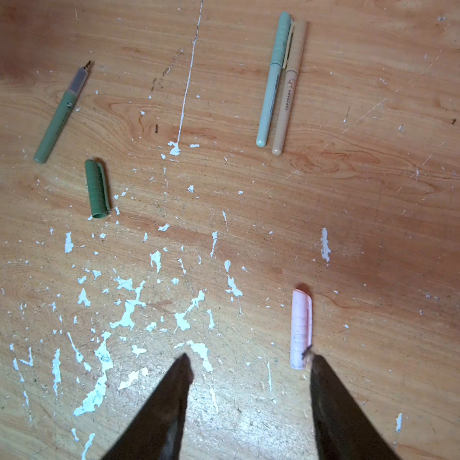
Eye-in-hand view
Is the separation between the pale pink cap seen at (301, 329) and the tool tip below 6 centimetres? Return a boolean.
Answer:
False
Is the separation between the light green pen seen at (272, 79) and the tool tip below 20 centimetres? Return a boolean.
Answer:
False
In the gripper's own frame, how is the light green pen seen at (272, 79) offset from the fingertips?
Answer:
2.6 centimetres to the right, 9.1 centimetres up and 22.8 centimetres forward
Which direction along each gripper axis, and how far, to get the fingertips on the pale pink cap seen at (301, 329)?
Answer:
4.5 centimetres to the right, 8.1 centimetres down and 9.0 centimetres forward
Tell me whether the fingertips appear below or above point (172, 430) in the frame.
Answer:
Above
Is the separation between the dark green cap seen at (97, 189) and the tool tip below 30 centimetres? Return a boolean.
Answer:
True
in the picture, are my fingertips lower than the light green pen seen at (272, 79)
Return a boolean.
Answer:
True
